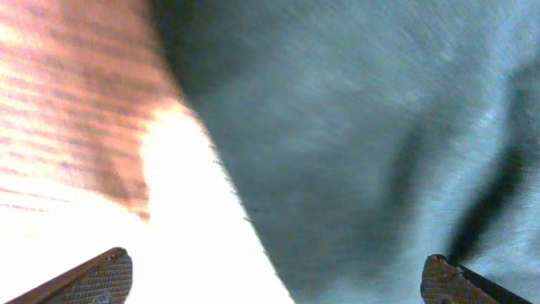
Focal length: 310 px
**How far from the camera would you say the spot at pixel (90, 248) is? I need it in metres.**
0.113 m.

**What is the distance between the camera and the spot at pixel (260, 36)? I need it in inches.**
3.7 in.

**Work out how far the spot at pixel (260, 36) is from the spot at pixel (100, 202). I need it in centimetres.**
7.8 cm.

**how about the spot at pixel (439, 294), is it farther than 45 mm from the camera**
Yes.

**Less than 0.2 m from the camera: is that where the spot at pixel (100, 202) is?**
Yes.

